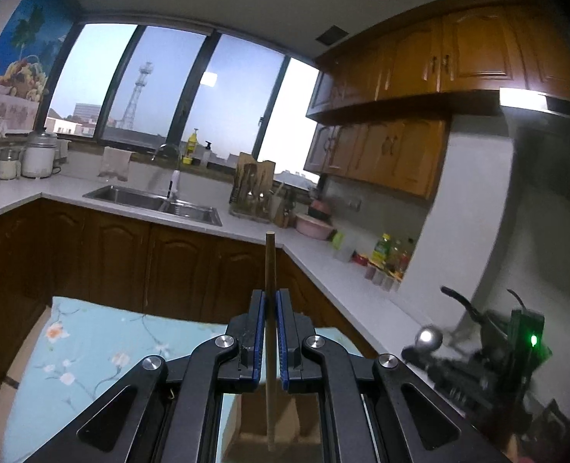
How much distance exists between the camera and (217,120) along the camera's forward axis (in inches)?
65.41

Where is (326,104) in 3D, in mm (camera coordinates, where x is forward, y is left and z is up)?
(1500, -303, 893)

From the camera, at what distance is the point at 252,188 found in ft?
5.037

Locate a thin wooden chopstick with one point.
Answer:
[270,275]

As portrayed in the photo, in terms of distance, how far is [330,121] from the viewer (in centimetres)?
161.1

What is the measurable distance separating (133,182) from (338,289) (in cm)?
146.7

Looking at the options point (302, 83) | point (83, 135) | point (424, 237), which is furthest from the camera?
point (302, 83)

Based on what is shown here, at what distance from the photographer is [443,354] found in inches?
22.76

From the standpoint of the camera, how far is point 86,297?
972 mm

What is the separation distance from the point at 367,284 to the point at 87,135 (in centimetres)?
217.4

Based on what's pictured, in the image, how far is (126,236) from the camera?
999mm

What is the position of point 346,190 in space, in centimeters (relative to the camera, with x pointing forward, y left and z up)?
(181.8, -48.3, 32.3)

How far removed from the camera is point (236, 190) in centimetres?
150.5

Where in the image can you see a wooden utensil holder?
(252,446)

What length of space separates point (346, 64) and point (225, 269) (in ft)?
5.176

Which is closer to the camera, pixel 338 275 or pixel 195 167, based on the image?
pixel 338 275

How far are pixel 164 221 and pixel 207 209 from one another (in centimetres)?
46.6

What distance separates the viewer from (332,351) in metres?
0.072

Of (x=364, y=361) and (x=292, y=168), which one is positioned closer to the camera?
(x=364, y=361)
